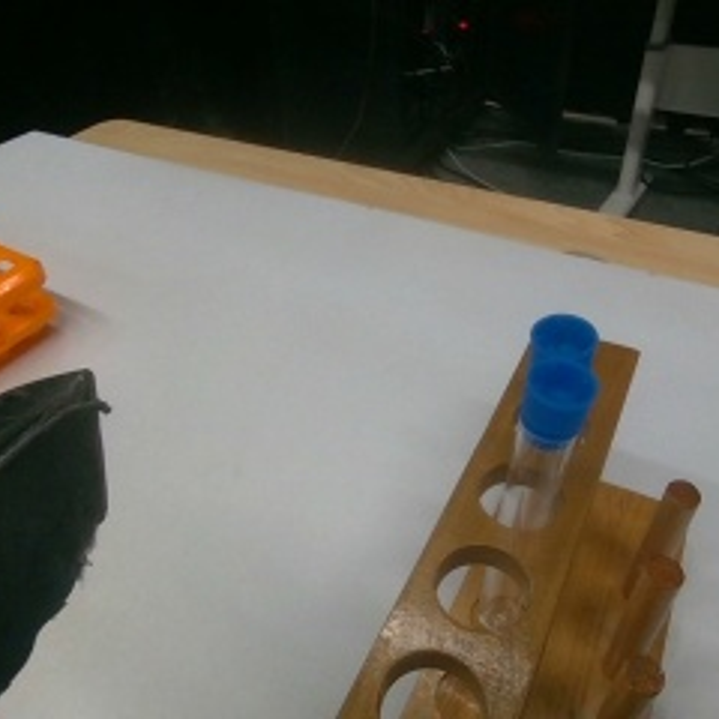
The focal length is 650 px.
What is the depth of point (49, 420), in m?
0.07
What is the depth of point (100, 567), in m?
0.26
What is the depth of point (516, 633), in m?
0.15
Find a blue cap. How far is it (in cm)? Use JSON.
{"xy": [561, 384], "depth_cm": 15.6}
